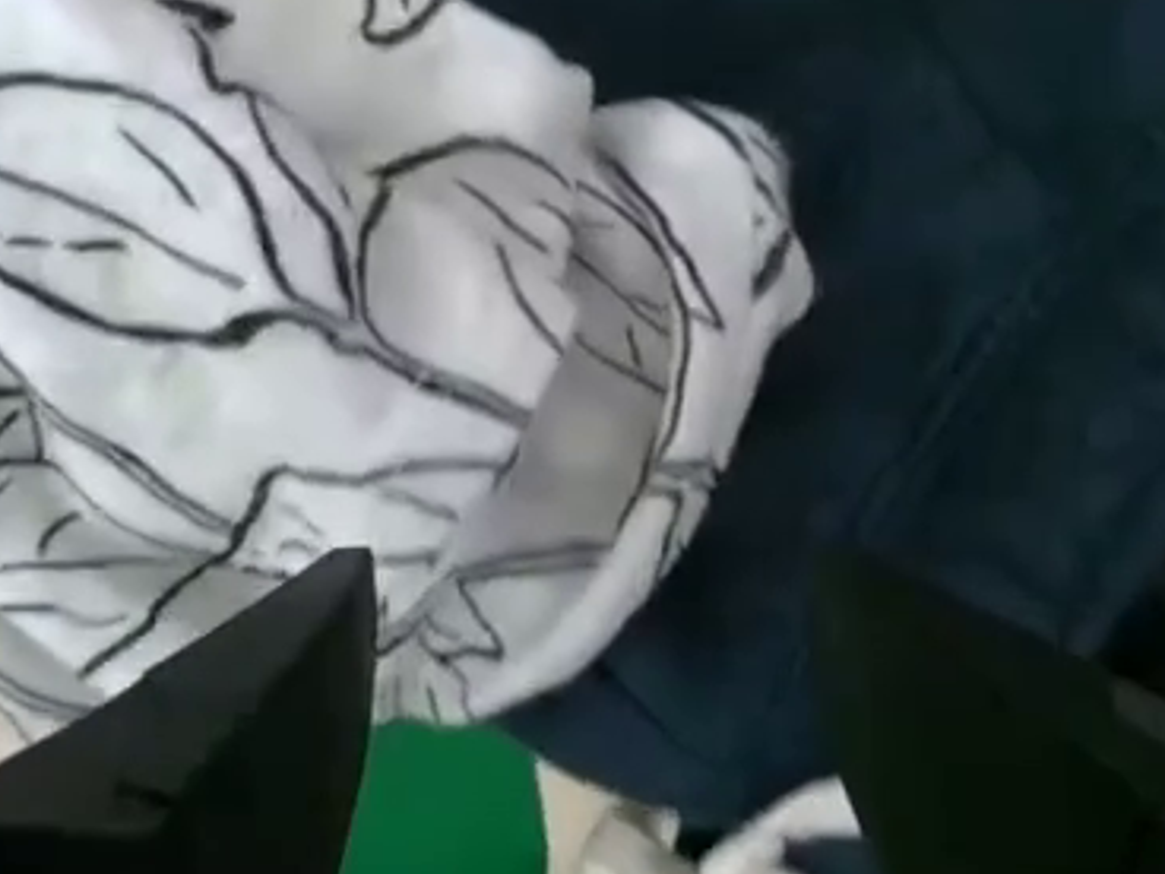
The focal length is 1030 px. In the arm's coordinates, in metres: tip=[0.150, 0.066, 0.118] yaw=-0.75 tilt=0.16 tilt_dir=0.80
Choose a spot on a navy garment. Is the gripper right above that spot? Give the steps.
Navy garment: at (1119, 210)
Going straight down, the gripper lands at: (584, 519)
Offset right in the image ≈ 0.078 m
Offset up in the image ≈ 0.041 m
Image right, in the arm's axes = (cos(yaw), sin(yaw)) = (cos(-0.75), sin(-0.75)) = (0.732, -0.682)
Image up, in the arm's axes = (-sin(yaw), cos(yaw)) = (0.682, 0.732)
Move = offset right × image right + offset up × image up = 0.078 × (0.732, -0.682) + 0.041 × (0.682, 0.732) = (0.085, -0.023) m
Target = tip + move = (0.150, 0.066) + (0.085, -0.023) = (0.235, 0.043) m
Distance to move = √(0.085² + (-0.023)²) = 0.088 m
Lined up (within 0.02 m)? 0.088 ≥ 0.02, so no
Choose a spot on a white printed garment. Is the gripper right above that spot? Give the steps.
White printed garment: at (99, 264)
Going straight down, the gripper lands at: (584, 519)
Offset right in the image ≈ -0.058 m
Offset up in the image ≈ 0.035 m
Image right, in the arm's axes = (cos(yaw), sin(yaw)) = (cos(-0.75), sin(-0.75)) = (0.732, -0.682)
Image up, in the arm's axes = (-sin(yaw), cos(yaw)) = (0.682, 0.732)
Move = offset right × image right + offset up × image up = -0.058 × (0.732, -0.682) + 0.035 × (0.682, 0.732) = (-0.019, 0.065) m
Target = tip + move = (0.150, 0.066) + (-0.019, 0.065) = (0.131, 0.131) m
Distance to move = √((-0.019)² + 0.065²) = 0.068 m
Lined up (within 0.02 m)? 0.068 ≥ 0.02, so no
